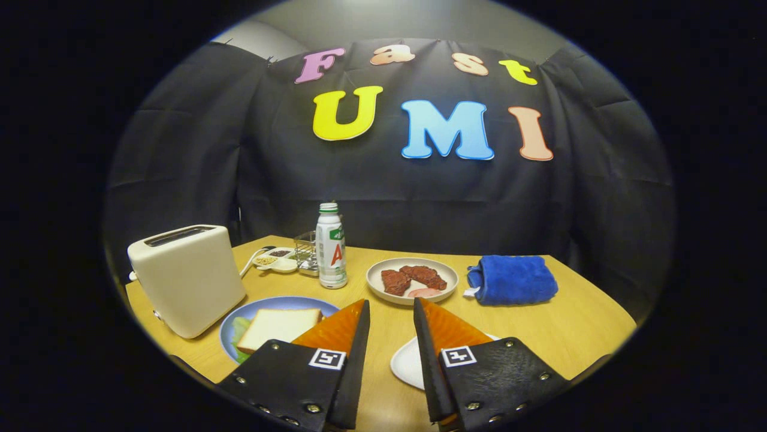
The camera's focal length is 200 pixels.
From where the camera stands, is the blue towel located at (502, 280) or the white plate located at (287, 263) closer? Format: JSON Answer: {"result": "blue towel"}
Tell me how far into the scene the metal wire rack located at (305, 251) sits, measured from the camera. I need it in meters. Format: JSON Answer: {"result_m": 0.49}
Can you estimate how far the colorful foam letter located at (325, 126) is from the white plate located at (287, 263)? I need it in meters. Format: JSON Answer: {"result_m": 0.68}
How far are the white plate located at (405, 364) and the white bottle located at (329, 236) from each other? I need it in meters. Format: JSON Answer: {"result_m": 0.31}
